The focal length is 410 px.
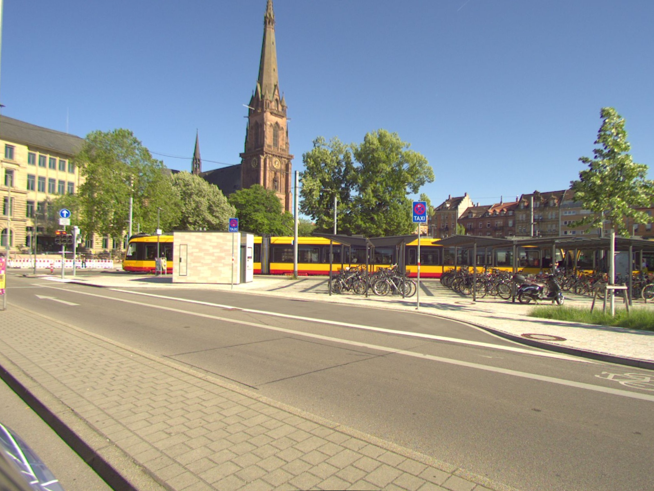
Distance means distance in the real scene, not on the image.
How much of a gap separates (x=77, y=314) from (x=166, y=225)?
238 feet

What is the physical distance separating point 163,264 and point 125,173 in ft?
135

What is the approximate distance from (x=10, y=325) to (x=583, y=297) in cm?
2000

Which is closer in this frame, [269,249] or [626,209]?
[626,209]

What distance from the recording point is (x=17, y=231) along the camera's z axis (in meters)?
68.0

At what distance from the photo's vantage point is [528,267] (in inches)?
1218

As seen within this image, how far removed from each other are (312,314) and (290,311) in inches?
36.5

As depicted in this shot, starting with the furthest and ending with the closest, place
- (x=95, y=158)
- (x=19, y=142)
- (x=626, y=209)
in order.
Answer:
(x=19, y=142) → (x=95, y=158) → (x=626, y=209)

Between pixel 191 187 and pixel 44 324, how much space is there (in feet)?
226

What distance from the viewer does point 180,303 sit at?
1417cm

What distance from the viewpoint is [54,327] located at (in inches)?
300

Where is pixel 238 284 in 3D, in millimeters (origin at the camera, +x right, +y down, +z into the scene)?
(-4849, 2106, 22465)

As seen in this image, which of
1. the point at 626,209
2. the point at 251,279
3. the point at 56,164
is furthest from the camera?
the point at 56,164

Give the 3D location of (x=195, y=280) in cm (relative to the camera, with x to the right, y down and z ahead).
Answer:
(-717, 183, 2250)

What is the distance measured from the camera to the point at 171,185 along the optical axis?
7306 cm

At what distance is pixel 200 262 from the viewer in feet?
73.9

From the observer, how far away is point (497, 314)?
39.8 ft

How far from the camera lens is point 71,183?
255 feet

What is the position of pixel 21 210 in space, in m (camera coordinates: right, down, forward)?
(-50.05, -5.51, 68.54)

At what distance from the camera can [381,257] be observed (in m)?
32.6

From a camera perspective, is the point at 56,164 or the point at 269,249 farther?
the point at 56,164

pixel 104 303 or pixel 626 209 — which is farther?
pixel 104 303

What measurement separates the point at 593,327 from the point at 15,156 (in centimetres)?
8290
